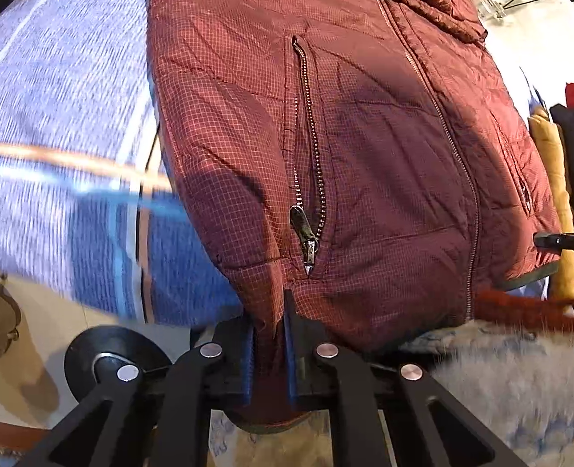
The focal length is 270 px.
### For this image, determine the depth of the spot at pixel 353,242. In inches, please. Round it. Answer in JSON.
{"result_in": 6}

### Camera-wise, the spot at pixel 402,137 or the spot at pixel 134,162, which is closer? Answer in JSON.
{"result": "spot at pixel 134,162"}

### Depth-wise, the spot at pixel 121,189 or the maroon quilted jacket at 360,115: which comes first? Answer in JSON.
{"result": "spot at pixel 121,189"}

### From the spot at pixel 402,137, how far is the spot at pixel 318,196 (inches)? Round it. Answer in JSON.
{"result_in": 3}

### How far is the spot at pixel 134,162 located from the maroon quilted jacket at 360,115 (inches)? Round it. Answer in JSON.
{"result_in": 5}

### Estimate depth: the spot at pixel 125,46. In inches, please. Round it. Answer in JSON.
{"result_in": 5}

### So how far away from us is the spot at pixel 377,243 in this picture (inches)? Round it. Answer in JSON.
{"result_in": 6}

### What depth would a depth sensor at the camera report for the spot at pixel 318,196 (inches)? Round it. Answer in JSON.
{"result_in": 5}

